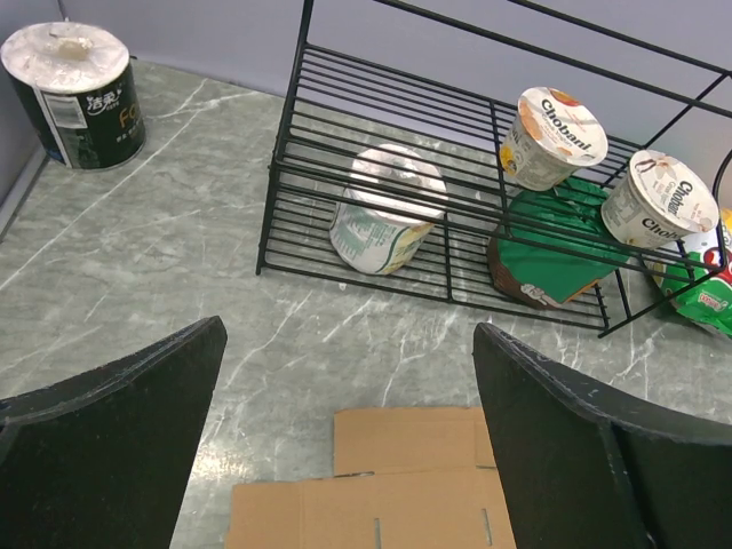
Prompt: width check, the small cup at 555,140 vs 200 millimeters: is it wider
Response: no

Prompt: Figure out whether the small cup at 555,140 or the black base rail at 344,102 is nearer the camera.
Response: That would be the small cup.

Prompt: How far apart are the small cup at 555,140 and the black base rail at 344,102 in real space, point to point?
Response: Estimated: 0.310 meters.

